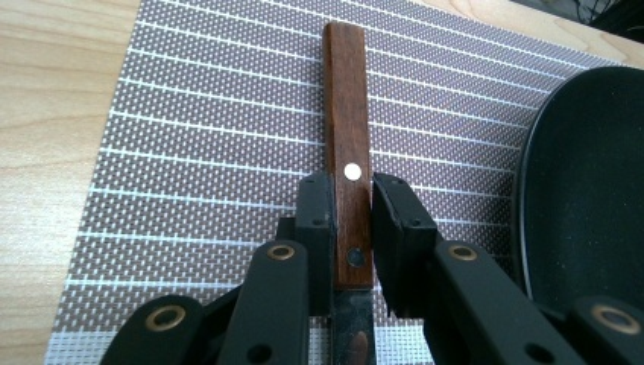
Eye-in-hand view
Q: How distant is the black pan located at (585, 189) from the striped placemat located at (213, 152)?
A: 0.157 m
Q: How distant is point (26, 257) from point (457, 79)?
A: 0.176 m
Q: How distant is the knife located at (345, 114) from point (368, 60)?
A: 0.057 m
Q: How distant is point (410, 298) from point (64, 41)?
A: 0.133 m
